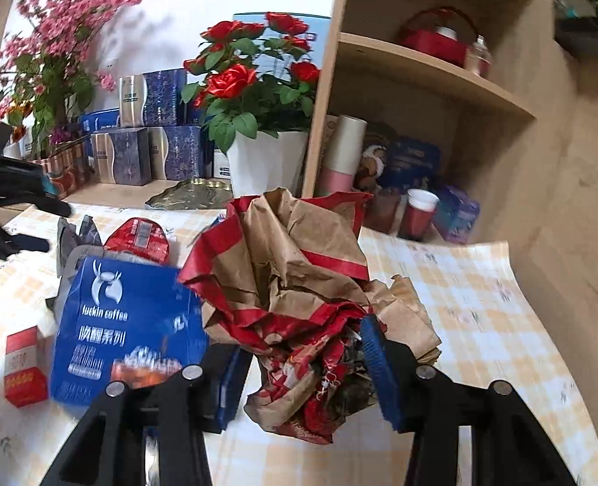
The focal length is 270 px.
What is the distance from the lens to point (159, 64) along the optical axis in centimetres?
66.3

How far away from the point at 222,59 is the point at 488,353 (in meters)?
0.577

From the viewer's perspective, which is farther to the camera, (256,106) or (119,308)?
(256,106)

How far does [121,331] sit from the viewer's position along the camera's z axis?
0.602ft

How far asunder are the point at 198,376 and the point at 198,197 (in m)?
0.614

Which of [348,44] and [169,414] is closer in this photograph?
[169,414]

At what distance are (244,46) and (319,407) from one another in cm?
44.8

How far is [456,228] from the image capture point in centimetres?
56.4

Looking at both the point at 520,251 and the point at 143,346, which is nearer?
the point at 143,346

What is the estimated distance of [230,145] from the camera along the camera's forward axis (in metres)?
0.381

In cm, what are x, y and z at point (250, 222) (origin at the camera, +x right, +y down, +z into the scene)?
(-2.1, -0.9, 11.5)

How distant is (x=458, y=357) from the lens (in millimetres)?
263

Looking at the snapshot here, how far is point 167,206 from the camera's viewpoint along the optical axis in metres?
0.555

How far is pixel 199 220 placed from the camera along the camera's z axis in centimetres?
46.7

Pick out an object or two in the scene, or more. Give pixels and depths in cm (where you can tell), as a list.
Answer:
- small red box (24, 368)
- crumpled brown-and-red paper bag (291, 281): 10.8 cm
- white pot (269, 163): 47.0 cm
- blue coffee bag (125, 325): 18.9 cm

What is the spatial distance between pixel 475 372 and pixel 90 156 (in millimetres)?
1099

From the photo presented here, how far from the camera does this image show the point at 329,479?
5.79 inches

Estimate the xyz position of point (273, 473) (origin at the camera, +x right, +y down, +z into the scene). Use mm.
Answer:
(-22, 174, 149)
